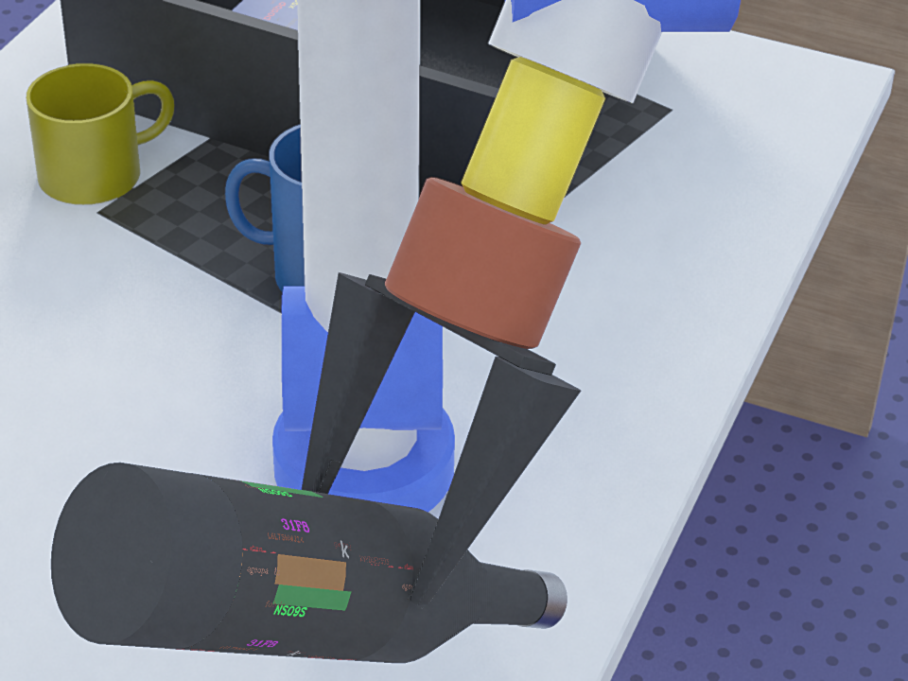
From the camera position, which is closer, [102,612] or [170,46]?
[102,612]

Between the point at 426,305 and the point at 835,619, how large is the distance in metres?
1.37

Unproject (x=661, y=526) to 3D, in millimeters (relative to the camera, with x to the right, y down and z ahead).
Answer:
(137, 122, 1341)

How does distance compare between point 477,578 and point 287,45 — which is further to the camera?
point 287,45

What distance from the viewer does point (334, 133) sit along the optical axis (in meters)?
1.19

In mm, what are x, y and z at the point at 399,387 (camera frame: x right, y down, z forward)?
(-34, 29, 1267)

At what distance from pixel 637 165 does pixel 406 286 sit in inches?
29.67

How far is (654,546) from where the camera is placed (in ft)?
4.35

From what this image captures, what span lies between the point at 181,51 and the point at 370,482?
1.535 ft

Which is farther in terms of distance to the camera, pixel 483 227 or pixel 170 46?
pixel 170 46

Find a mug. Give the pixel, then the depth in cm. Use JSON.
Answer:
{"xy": [94, 145], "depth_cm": 155.4}

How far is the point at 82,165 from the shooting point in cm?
156.3

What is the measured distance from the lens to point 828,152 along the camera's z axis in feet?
5.45

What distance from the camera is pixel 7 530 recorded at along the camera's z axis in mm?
1326

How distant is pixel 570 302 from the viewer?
4.962 ft

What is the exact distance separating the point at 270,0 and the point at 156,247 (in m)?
0.27

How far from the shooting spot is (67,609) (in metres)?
0.86

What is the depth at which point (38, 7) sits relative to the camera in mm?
3063
